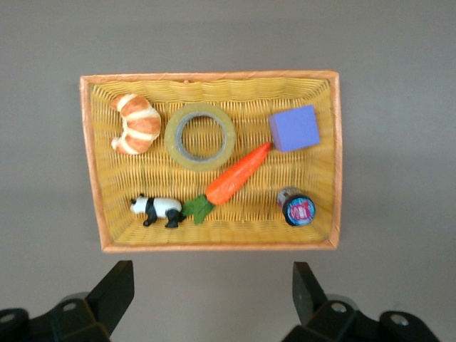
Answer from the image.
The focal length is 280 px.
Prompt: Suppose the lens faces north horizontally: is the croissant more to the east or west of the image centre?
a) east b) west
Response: b

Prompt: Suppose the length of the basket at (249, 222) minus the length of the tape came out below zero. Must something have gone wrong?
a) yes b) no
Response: a

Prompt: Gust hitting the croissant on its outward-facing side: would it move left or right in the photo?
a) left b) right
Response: b

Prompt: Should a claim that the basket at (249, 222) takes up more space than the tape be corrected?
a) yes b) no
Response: b

